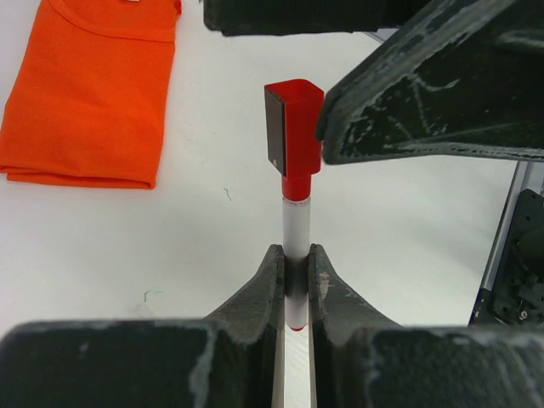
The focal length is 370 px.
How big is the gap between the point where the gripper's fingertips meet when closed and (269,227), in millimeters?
260

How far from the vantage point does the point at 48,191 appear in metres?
0.39

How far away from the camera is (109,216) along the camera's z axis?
0.39 meters

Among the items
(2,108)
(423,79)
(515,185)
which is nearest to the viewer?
(423,79)

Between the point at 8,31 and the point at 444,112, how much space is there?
22.29 inches

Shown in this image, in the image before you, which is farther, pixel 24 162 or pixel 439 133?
pixel 24 162

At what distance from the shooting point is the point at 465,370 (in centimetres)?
3.1

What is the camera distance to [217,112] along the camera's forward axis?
46.5 centimetres

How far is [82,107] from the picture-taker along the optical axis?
0.42 m

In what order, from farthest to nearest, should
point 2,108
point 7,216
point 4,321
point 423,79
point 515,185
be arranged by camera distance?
1. point 515,185
2. point 2,108
3. point 7,216
4. point 4,321
5. point 423,79

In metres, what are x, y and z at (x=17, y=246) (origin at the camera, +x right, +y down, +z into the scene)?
(-0.238, 0.040, 0.363)

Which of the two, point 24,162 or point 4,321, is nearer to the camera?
point 4,321

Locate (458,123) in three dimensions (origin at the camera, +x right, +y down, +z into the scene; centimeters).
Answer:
(3.9, -1.7, 7.3)

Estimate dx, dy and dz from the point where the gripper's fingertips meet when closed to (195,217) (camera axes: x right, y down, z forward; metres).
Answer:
(-0.092, -0.005, 0.252)

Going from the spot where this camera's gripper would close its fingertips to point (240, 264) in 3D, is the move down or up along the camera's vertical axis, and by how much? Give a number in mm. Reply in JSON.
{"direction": "down", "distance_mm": 44}

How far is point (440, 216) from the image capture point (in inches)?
17.60

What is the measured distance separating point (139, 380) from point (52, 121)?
441mm

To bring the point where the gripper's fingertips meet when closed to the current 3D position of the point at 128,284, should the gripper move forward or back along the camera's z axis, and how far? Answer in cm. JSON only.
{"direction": "forward", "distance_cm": 21.3}

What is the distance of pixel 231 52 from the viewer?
0.51 metres

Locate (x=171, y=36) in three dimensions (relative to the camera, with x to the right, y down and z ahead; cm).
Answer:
(-12.9, -21.7, 48.6)

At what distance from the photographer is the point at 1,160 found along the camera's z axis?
0.38 meters

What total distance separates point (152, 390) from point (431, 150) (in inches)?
2.66

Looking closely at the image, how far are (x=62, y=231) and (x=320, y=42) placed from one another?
426 millimetres

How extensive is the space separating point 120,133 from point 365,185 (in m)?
0.29

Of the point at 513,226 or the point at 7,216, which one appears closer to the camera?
the point at 7,216

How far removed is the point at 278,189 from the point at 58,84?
27.0 cm

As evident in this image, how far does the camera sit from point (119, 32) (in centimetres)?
46.7
